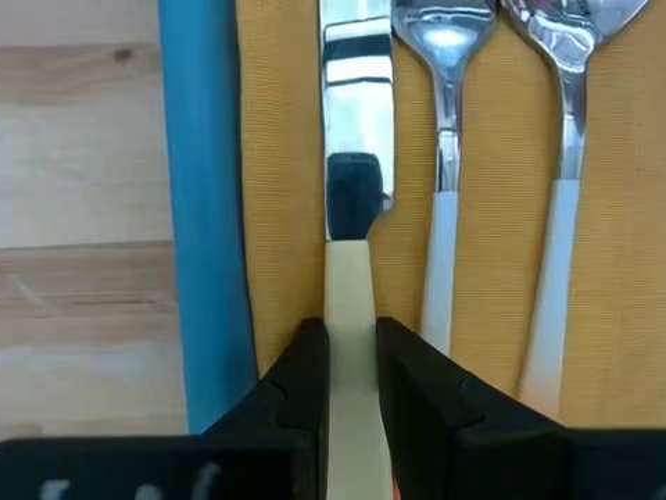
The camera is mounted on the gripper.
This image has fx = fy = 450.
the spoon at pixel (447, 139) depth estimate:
11 centimetres.
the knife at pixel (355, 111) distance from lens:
11 centimetres.
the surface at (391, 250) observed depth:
11 centimetres.
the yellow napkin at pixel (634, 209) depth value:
12 centimetres.
